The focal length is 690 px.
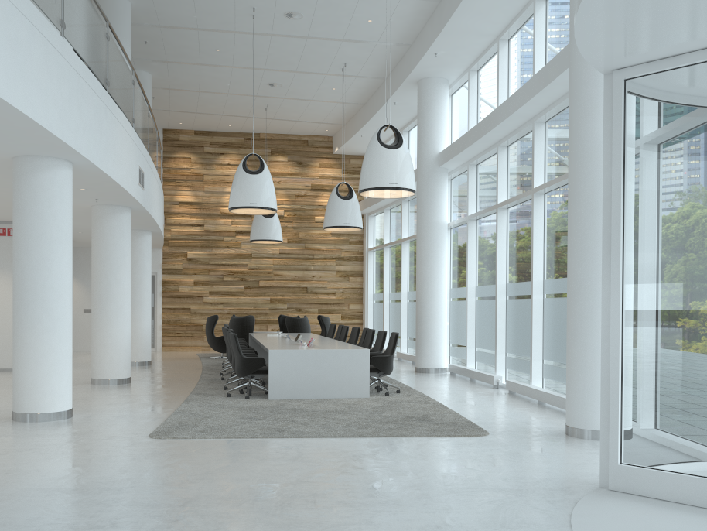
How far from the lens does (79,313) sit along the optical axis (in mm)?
20256

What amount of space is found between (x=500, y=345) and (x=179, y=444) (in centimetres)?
693

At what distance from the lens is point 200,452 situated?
6.27 metres

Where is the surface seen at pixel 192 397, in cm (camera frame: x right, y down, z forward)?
(-239, 195, 1003)

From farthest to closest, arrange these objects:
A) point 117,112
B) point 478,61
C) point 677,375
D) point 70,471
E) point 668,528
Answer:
point 478,61 > point 117,112 > point 70,471 > point 677,375 > point 668,528

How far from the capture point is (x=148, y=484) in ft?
16.8

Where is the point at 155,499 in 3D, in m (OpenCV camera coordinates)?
(-1.39, 1.64, 4.70)

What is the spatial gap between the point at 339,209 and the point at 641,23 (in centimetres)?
1078

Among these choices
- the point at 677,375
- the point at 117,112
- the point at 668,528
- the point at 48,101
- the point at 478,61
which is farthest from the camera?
the point at 478,61

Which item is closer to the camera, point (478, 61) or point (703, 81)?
point (703, 81)

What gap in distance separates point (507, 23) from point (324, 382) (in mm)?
6780

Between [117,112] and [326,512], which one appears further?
[117,112]

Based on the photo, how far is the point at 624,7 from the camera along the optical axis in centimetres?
416

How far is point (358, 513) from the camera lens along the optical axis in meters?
4.41

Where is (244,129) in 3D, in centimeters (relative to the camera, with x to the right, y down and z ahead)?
(-327, -407, 2100)

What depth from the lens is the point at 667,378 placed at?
4.83 meters

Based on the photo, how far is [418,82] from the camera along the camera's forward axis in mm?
14784

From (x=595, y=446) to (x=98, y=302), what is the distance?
8.56 meters

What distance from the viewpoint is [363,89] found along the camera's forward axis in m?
17.2

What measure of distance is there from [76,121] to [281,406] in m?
4.31

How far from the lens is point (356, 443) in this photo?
6.76 m

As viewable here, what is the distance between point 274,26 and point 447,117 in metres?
3.96
